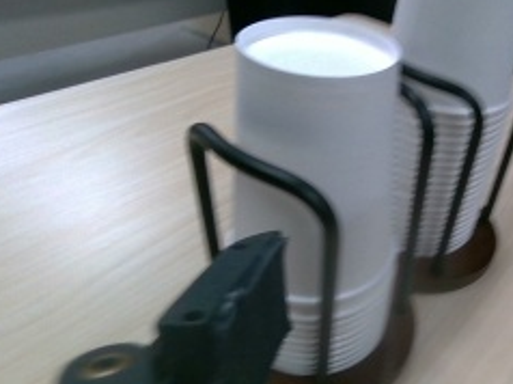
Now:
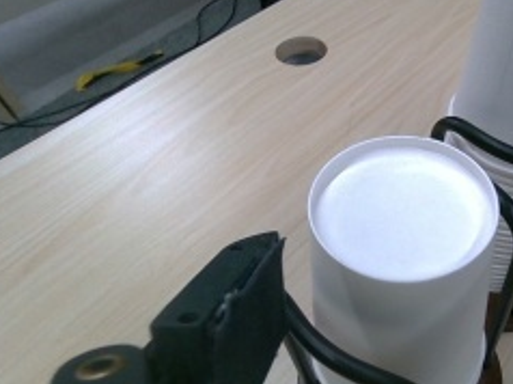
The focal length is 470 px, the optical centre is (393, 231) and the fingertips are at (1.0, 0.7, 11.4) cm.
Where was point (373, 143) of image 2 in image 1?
[301, 24]
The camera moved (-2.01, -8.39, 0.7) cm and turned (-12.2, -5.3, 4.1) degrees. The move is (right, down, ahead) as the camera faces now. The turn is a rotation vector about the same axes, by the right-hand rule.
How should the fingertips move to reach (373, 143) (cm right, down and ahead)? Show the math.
Same point in image 1: (301, 24)
Lens distortion: small
With the camera's turn undone = (301, 24) rotated by (12.2, 5.3, -4.1) degrees = (317, -98)
Disparity in y = -98 - 143 = -241 px
Pixels from centre = -98 - 231 = -329 px
Depth = (focal length * move down - pixels from centre * move ahead) / disparity = (470 * (-8.39) - (-329) * 0.7) / (-241) = (-3943.3 - (-230.3)) / (-241) = -3713 / (-241) = 15.4 cm
Right of the camera = (x - centre x) * depth / focal length = (373 - 393) * 15.4 / 470 = -0.7 cm
Down from the camera = (y - centre y) * depth / focal length = (143 - 231) * 15.4 / 470 = -2.9 cm
Offset = (right, down, depth) - fingertips = (-0.7, -2.9, 15.4) - (1.0, 0.7, 11.4) = (-1.7, -3.6, 4.0) cm
Between the fingers? no
